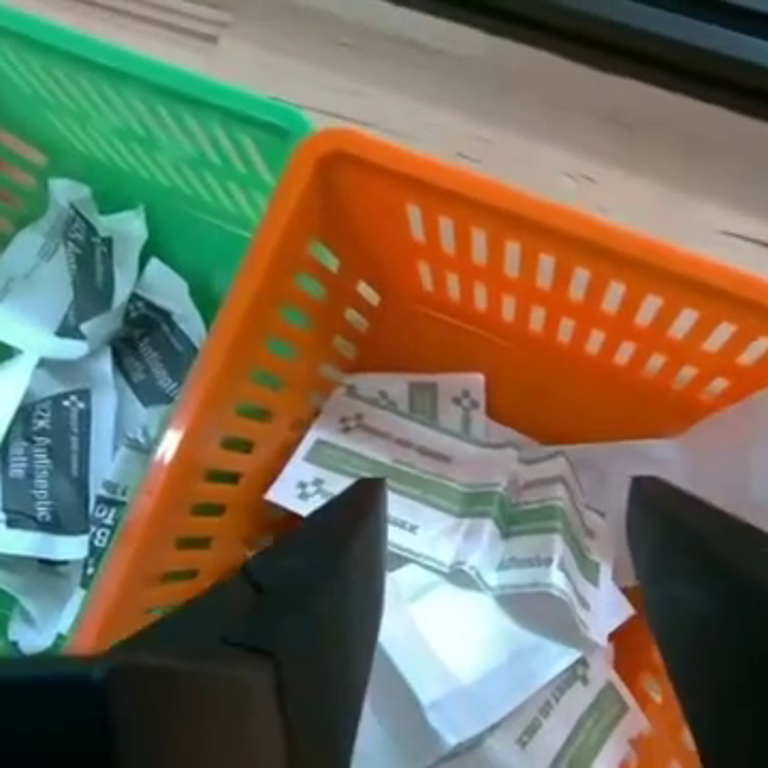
Along the camera's viewing axis, the orange basket at (419, 269) is 16.2 cm out.
In the gripper's camera frame, the direction toward the orange basket at (419, 269) is up.
Along the gripper's pointing direction, the plain white packet at (43, 301) lies ahead of the fingertips by 8.1 cm.
The gripper is lined up with the plain white packet at (43, 301) once it moves 11.8 cm left and 1.3 cm up.
The side of the gripper that the orange basket at (419, 269) is on is the left.
